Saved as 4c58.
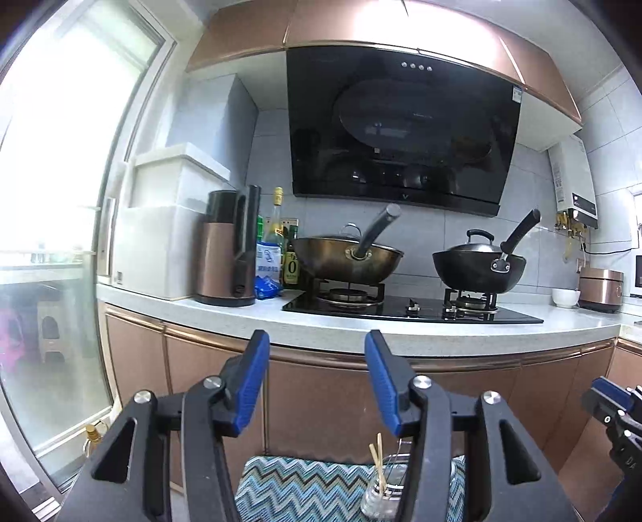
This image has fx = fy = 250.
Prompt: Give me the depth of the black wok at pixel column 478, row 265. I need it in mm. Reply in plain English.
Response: Roughly 552mm.

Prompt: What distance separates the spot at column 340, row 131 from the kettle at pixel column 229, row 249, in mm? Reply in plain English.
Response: 572mm

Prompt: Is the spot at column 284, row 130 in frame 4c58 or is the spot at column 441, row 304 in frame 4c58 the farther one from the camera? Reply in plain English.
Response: The spot at column 284, row 130 in frame 4c58 lies farther out.

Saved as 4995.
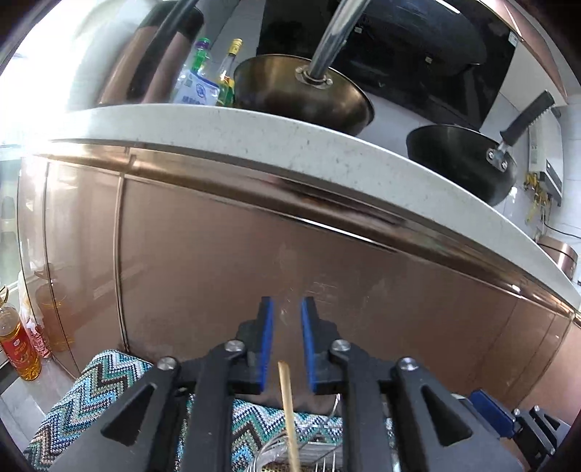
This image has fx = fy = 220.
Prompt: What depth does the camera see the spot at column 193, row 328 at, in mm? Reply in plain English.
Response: Its depth is about 232mm.

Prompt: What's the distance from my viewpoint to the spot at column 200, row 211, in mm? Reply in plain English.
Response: Estimated at 197mm.

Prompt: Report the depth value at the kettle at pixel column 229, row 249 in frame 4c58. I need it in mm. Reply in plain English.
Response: Approximately 506mm.

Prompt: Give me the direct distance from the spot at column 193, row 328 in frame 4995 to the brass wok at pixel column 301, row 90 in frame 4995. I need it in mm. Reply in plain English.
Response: roughly 398mm

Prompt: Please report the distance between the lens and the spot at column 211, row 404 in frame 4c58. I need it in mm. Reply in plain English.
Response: Looks like 69mm.

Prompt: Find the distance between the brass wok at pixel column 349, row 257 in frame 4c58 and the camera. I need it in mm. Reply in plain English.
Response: I'd estimate 581mm.

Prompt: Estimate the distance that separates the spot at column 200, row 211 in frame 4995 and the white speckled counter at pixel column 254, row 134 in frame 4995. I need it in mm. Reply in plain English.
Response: Estimated: 86mm.

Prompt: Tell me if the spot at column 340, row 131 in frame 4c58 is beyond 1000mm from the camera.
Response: No.

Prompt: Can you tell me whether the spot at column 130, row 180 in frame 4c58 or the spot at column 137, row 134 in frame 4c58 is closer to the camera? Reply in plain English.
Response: The spot at column 130, row 180 in frame 4c58 is closer.

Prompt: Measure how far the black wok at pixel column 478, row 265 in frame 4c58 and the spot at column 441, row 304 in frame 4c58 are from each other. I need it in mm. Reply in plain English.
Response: Just about 214mm.

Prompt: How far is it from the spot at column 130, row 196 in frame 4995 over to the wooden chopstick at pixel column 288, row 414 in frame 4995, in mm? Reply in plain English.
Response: It comes to 254mm.

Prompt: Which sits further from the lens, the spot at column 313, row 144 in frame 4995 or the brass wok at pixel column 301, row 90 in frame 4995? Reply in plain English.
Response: The brass wok at pixel column 301, row 90 in frame 4995.

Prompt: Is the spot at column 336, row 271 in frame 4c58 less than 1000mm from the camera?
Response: Yes.

